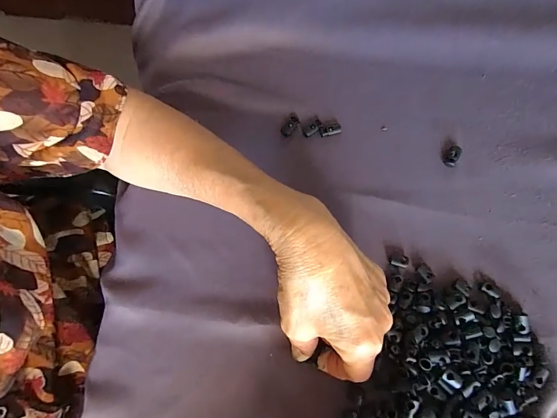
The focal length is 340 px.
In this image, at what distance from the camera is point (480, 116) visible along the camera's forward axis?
337 millimetres

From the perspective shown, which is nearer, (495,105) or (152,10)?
(495,105)

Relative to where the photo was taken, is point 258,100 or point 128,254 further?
point 258,100

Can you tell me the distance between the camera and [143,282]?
28.9 centimetres

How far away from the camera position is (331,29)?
0.366 meters

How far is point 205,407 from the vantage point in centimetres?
26.2

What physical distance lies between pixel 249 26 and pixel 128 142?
0.199m

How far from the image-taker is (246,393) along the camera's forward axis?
264 millimetres

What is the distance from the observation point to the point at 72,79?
0.241 metres

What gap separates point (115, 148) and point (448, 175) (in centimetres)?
29.0

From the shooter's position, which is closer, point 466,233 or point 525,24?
point 466,233

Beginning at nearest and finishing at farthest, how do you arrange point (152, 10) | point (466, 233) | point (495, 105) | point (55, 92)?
point (55, 92)
point (466, 233)
point (495, 105)
point (152, 10)

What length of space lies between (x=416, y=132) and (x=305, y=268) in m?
0.209

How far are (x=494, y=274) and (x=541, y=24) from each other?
294 mm

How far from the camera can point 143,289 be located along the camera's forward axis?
287 millimetres

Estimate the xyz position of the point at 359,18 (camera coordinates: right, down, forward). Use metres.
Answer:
(0.089, -0.209, 0.373)

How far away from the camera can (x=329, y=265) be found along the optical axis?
20.3 centimetres

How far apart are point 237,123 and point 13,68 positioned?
173 mm

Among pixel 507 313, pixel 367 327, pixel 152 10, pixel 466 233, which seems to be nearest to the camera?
pixel 367 327

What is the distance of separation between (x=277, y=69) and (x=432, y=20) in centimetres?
18.5

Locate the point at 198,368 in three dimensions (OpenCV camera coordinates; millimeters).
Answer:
(-62, 125, 270)

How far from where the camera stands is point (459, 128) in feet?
1.090

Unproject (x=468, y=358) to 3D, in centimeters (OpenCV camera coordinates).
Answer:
(14.0, 11.0, 24.7)
